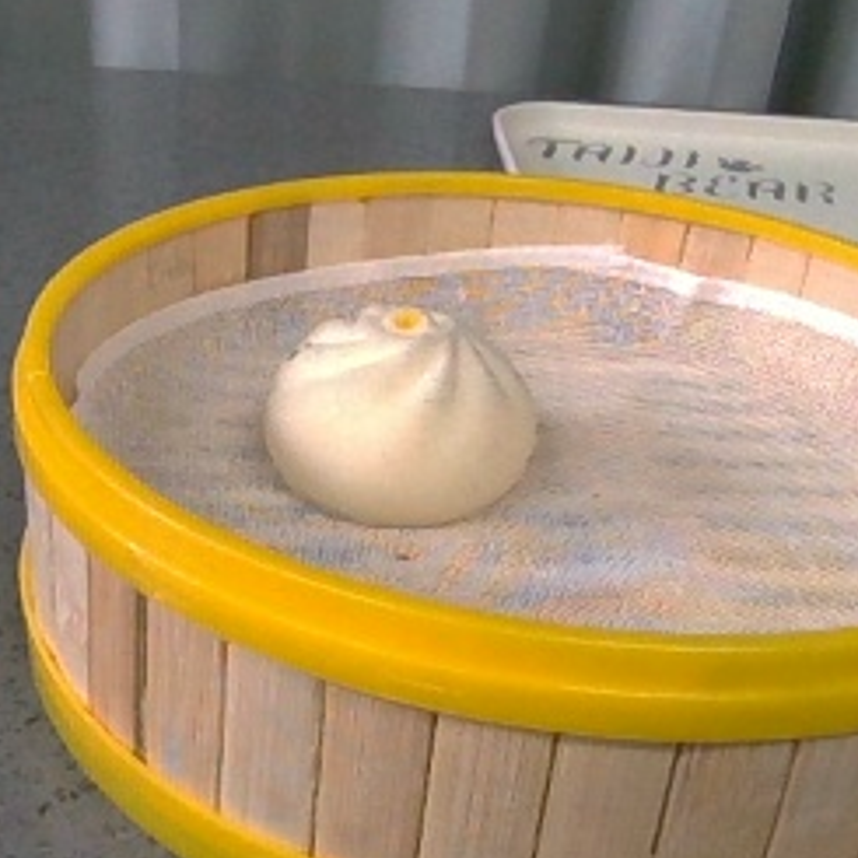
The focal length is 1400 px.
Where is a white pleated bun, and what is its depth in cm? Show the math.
Position in the image: (400, 421)
Edge pixels: (264, 416), (537, 416)
Size in pixels = 537 - 264 = 273 px
Physical size ≈ 5.7 cm
Depth = focal length × physical size / size in pixels = 1400 × 5.7 / 273 = 29.2 cm
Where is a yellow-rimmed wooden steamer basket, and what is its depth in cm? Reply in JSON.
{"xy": [551, 758], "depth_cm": 20.3}
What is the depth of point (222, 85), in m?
0.718
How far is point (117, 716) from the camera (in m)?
0.247
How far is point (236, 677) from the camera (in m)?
0.218
